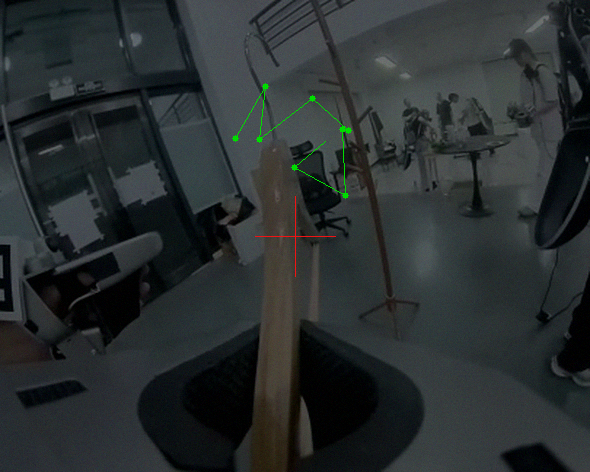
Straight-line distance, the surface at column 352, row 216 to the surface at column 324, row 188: 65 centimetres.
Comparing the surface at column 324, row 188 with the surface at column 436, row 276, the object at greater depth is the surface at column 324, row 188.
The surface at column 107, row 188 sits 211 centimetres from the camera.
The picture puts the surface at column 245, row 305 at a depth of 207 centimetres.
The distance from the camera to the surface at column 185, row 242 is 293 centimetres.
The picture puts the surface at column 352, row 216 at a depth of 316 centimetres.
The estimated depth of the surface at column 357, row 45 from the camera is 272 centimetres.
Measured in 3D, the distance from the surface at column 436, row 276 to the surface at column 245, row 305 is 168 centimetres.
